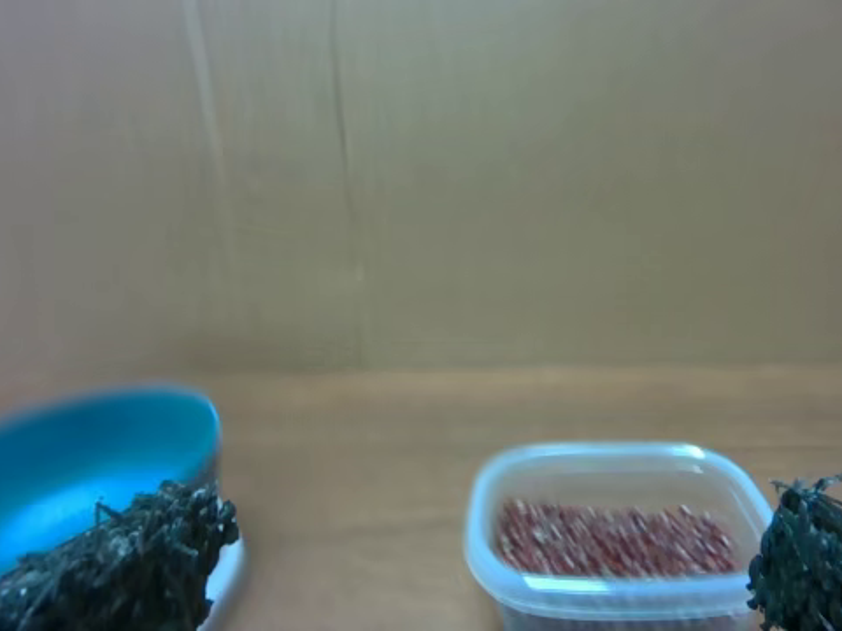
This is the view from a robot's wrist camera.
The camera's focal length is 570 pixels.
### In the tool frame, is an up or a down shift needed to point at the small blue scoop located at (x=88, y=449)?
down

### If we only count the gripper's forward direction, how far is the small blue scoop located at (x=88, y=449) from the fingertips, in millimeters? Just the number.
231

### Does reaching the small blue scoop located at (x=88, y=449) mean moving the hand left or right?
left

